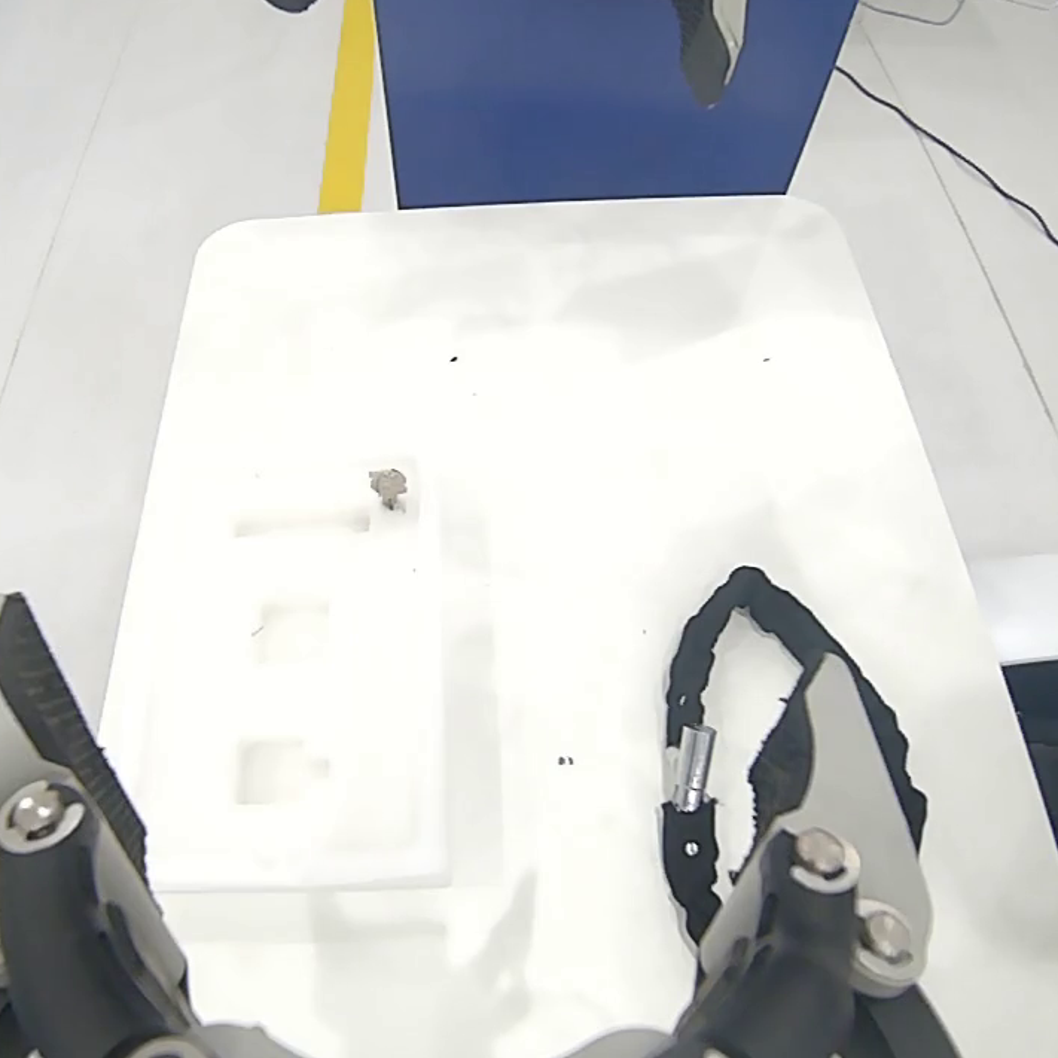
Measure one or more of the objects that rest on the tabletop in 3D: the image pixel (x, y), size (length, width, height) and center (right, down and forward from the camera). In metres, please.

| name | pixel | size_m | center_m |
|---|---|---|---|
| white foam tray | [301, 744] | [0.287, 0.175, 0.038] | [-0.143, 0.080, 0.439] |

